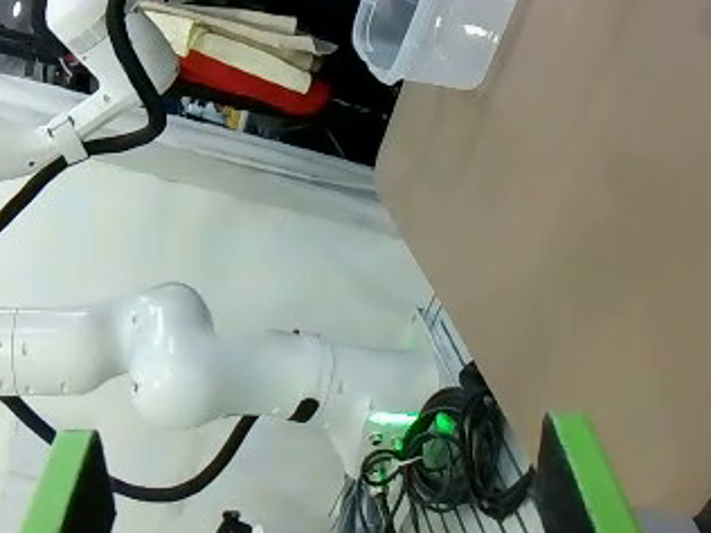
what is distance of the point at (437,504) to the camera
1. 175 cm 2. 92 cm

2. 92 cm

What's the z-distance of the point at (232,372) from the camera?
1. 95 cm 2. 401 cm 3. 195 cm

1. 95 cm

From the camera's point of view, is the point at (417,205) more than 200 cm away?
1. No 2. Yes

1. No

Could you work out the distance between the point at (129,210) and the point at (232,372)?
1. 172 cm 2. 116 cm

2. 116 cm

